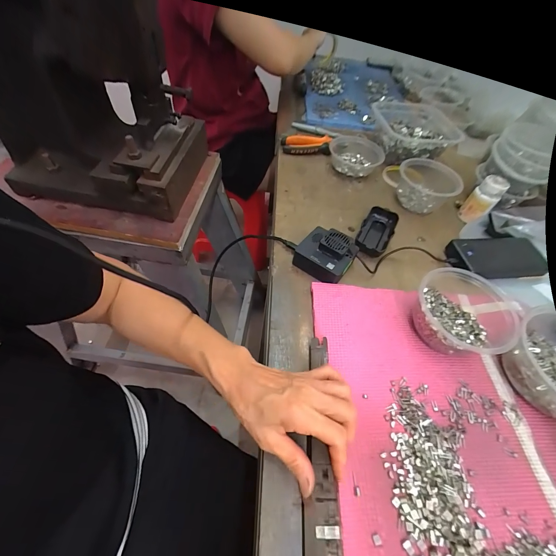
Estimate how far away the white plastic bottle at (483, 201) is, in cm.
51.8
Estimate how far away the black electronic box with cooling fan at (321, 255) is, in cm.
42.6
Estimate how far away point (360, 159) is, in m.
0.595
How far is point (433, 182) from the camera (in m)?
0.516
